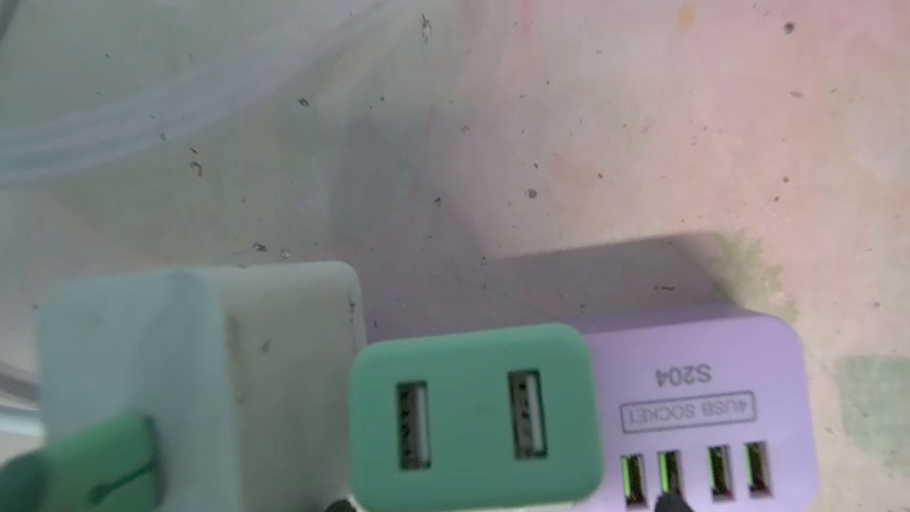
Assuming identical actual sizes, which would cover more pixels: the mint-green USB adapter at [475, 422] or the purple power strip?
Answer:
the mint-green USB adapter
If the purple power strip slid a bit leftward in the camera's view, would the room between it and the gripper become smaller or larger?
Answer:
smaller
Cutting the print down the middle and keeping only the right piece, would you still have most of the purple power strip?
Answer:
yes
